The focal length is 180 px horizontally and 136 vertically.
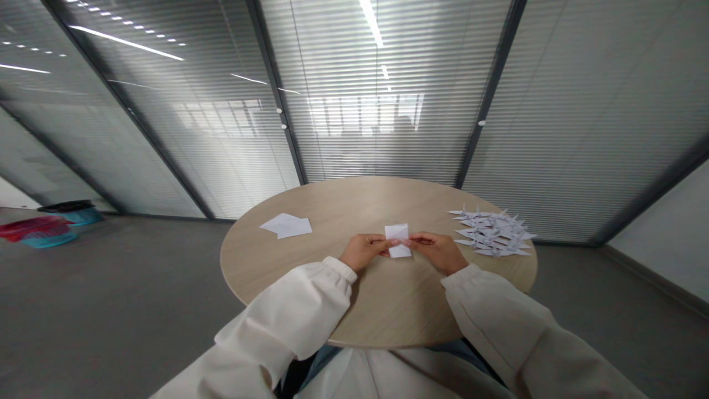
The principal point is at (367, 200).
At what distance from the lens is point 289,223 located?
52.3 cm

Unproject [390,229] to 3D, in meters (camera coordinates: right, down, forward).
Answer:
(0.044, 0.072, 0.333)

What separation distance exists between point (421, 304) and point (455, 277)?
8.3 cm

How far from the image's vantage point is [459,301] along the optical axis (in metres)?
0.254

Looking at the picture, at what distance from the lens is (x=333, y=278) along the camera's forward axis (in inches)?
10.39

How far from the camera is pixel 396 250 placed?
342mm

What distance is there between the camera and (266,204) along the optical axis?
65.4 cm

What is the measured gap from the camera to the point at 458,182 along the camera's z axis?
116.9 cm

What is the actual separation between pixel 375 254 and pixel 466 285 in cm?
14.6

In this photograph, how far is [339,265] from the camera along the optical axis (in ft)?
0.945

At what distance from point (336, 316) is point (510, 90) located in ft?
4.337

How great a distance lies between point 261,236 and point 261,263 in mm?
116

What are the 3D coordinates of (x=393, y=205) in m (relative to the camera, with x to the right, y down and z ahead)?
(0.094, 0.027, 0.631)

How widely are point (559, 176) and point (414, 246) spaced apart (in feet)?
4.418

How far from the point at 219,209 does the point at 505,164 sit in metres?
2.562

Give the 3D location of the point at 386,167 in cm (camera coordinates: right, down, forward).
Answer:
(21.7, -48.2, 195.6)

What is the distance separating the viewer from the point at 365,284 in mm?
324

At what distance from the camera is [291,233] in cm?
48.0
